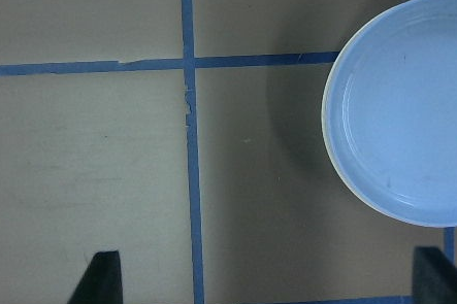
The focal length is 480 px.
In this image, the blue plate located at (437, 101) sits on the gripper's right.
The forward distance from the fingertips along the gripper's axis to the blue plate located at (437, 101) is 28.0 cm.
